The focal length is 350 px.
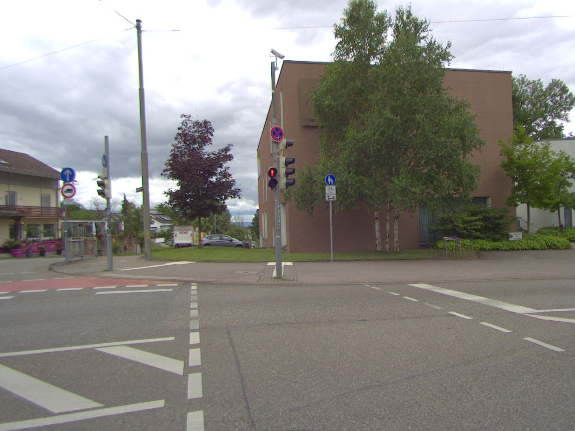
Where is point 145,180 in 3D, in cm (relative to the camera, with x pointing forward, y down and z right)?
(1603, -151, -631)

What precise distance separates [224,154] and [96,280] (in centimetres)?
1381

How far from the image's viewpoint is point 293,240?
1900 centimetres

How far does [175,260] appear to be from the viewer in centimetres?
1376

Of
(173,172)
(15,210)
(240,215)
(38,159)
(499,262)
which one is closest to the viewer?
(499,262)

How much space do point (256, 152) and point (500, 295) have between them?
115 feet

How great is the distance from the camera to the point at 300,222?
19069 millimetres

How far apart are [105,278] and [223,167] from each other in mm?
14917

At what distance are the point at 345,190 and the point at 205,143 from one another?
37.5ft

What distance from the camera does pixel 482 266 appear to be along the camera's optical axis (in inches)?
445

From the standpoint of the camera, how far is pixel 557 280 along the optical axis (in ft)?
29.2

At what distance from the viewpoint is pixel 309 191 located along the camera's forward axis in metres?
16.4

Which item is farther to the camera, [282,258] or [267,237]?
[267,237]

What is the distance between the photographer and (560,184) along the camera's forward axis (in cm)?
2593

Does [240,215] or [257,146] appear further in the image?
[240,215]

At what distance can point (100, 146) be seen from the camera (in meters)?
11.6

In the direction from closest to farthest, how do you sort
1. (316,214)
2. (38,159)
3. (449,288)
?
(449,288) → (316,214) → (38,159)

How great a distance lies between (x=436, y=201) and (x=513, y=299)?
307 inches

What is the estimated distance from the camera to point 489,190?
20.8m

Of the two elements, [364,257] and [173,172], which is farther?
[173,172]

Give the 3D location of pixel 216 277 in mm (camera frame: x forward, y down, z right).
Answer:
(9516, 1584, -1885)

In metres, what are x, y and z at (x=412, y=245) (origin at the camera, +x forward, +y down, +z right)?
(19.91, 1.65, 7.10)

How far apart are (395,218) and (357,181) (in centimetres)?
666
